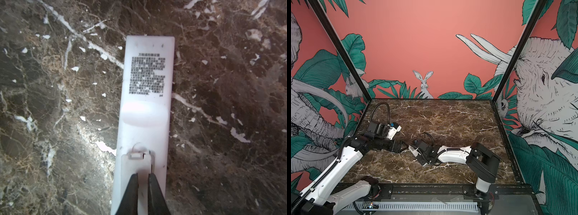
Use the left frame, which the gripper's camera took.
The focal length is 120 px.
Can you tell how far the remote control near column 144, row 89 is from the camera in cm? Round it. 11
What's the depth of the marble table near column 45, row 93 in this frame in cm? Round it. 14
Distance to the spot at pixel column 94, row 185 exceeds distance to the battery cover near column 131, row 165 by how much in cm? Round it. 3
